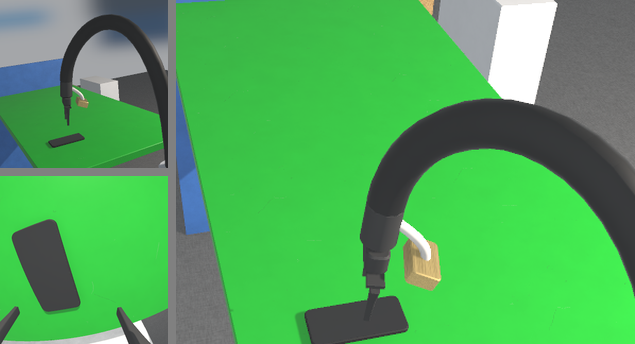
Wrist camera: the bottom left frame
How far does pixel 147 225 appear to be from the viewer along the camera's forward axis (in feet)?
0.510

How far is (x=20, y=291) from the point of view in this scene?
0.589 ft

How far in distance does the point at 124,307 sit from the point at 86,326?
88mm

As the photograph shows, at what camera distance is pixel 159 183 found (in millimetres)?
133

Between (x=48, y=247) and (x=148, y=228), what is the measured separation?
0.150m

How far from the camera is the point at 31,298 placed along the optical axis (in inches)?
7.28

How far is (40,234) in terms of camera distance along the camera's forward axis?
14.4cm

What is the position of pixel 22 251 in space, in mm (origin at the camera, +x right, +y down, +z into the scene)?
(-87, -14, 149)

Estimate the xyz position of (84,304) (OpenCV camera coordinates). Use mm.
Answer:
(2, 77, 193)

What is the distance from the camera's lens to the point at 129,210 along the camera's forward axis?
0.148 m

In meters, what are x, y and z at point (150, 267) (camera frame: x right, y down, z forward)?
(0.113, 0.011, 0.178)

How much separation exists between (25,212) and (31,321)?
210 mm

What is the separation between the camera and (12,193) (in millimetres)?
129

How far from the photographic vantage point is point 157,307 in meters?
0.211

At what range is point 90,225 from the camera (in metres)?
0.153
